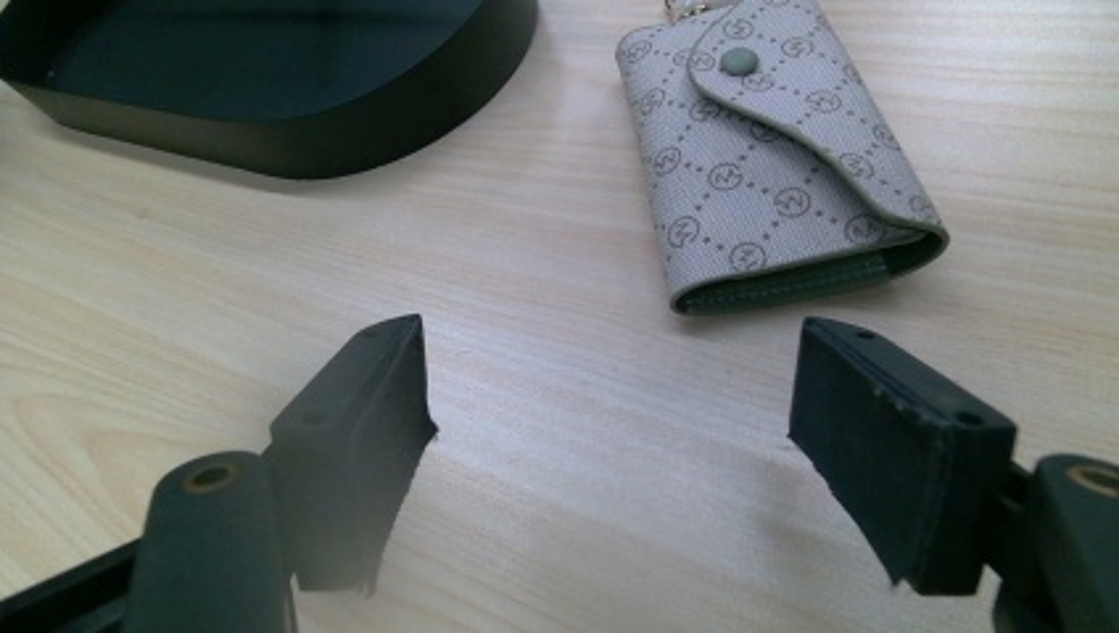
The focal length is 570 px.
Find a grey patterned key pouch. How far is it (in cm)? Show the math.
Position in the image: (777, 146)
Edges: (644, 170), (883, 118)
Apparent size = √((883 - 644)² + (170 - 118)²) = 245 px
Physical size ≈ 6.1 cm
Depth = focal length × physical size / apparent size = 570 × 6.1 / 245 = 14.2 cm
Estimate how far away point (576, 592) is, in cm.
12.7
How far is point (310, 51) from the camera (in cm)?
25.9
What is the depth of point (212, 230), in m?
0.22
